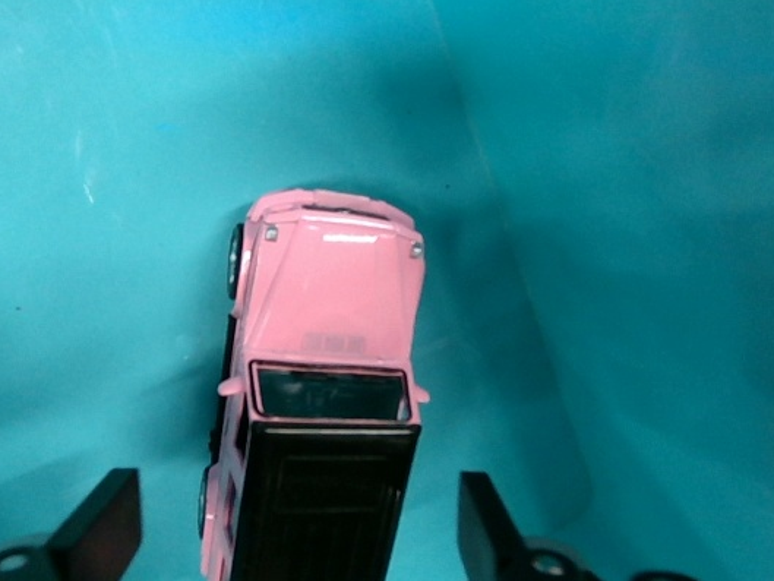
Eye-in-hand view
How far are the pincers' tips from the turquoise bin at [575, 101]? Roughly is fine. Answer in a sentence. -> Right now, the turquoise bin at [575, 101] is 5 inches from the gripper tips.
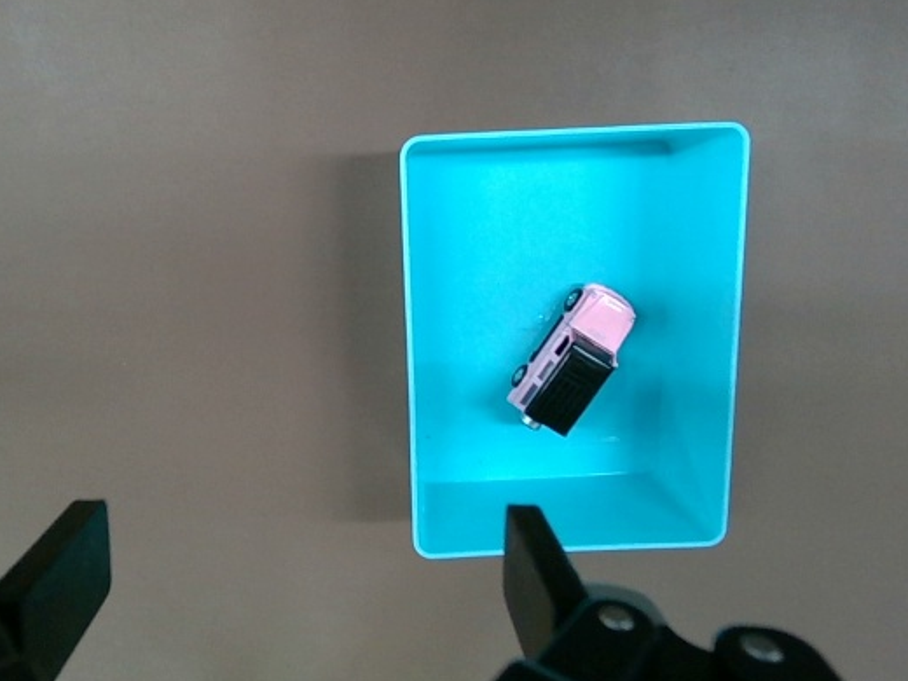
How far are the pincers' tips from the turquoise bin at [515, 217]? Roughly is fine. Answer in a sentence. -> Right now, the turquoise bin at [515, 217] is 18 inches from the gripper tips.
